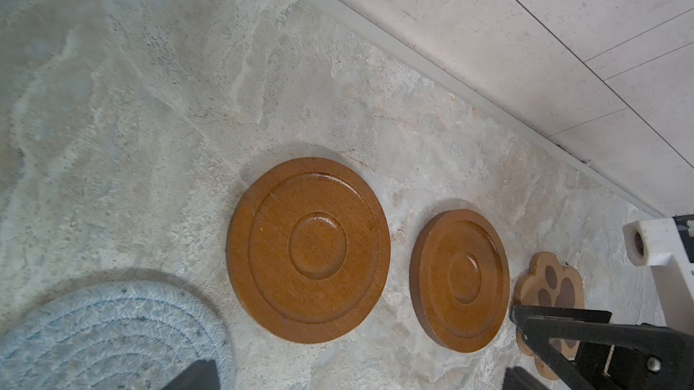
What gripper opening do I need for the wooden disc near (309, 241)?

10.8 cm

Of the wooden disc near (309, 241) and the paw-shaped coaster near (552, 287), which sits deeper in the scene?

the paw-shaped coaster

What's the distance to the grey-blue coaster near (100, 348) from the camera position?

14.8 cm

